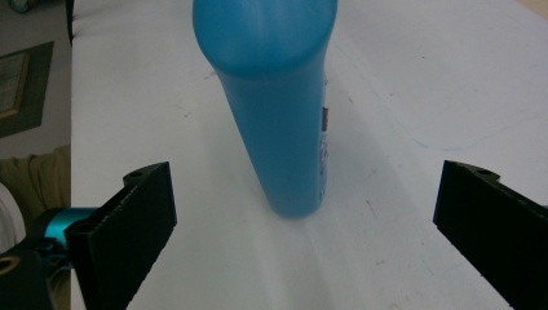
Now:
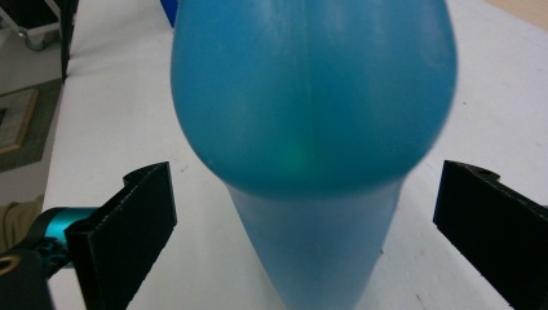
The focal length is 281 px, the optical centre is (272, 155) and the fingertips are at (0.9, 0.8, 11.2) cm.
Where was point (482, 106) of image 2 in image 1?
[438, 60]
